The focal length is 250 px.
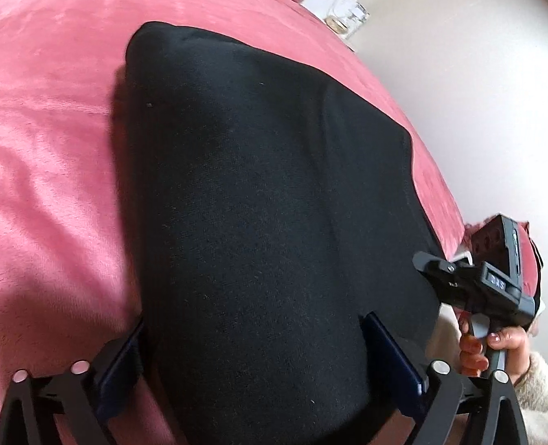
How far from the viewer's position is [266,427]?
0.064 metres

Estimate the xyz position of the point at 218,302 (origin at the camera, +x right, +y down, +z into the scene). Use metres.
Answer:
(-0.018, 0.026, 0.078)

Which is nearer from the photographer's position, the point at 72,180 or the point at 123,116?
the point at 72,180

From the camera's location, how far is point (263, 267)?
8.5 cm

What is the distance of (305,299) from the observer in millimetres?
86

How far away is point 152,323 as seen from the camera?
8.2 cm

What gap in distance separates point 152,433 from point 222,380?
47 mm

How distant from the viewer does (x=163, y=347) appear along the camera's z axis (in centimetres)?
7.7

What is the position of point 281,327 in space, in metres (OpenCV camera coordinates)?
(0.003, 0.035, 0.078)

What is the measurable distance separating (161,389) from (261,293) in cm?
6.1

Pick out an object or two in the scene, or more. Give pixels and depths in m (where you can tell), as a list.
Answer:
- black pants (261, 226): 0.090 m
- white wall (485, 117)
- pink bed (24, 177)

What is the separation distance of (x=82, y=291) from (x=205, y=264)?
57 millimetres

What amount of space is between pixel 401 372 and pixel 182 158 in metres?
0.117

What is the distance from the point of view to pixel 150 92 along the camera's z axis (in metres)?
0.106

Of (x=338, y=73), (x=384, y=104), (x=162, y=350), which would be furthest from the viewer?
(x=384, y=104)

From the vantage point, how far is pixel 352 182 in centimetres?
19.0

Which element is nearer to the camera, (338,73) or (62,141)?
(62,141)

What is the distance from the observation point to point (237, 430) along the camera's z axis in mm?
62
